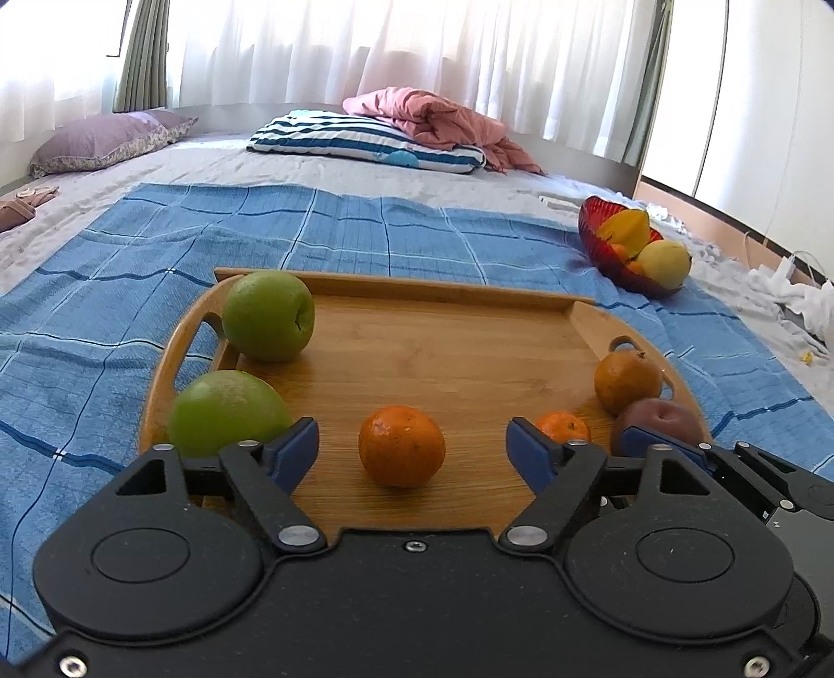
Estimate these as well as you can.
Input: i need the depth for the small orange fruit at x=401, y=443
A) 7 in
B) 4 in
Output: A
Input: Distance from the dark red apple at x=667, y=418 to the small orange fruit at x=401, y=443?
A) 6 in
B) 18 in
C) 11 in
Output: A
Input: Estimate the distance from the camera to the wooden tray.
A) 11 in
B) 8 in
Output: A
